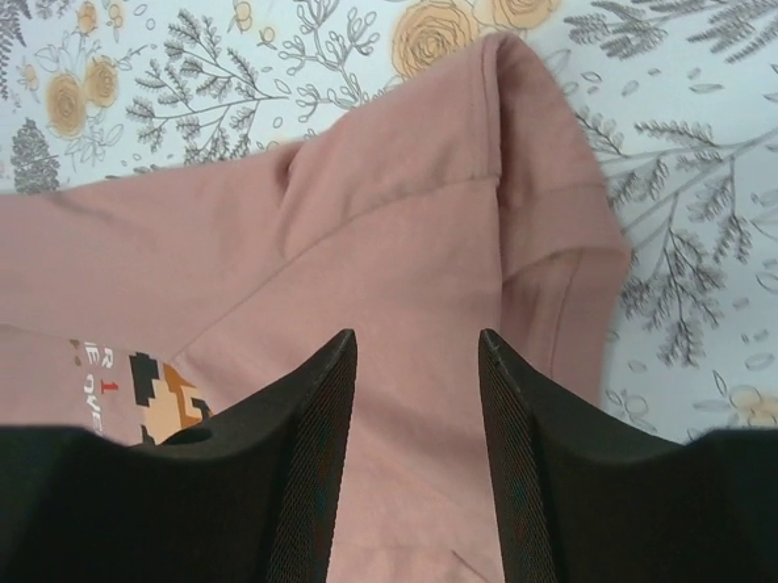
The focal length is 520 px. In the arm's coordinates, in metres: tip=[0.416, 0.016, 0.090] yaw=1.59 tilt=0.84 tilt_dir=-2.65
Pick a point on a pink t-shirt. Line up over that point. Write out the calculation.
Pink t-shirt: at (444, 215)
Going straight down, the gripper lands at: (490, 301)
Error right in the picture ≈ -0.016 m
Error up in the picture ≈ 0.033 m
Picture right, in the arm's axes = (cos(yaw), sin(yaw)) = (cos(1.59), sin(1.59)) = (-0.019, 1.000)
Picture up, in the arm's axes = (-sin(yaw), cos(yaw)) = (-1.000, -0.019)
Move = error right · picture right + error up · picture up = -0.016 · (-0.019, 1.000) + 0.033 · (-1.000, -0.019) = (-0.033, -0.017) m
New position = tip + move = (0.416, 0.016) + (-0.033, -0.017) = (0.383, -0.001) m
Length of the move = √((-0.033)² + (-0.017)²) = 0.037 m
Already lined up (within 0.02 m)? 0.037 ≥ 0.02, so no
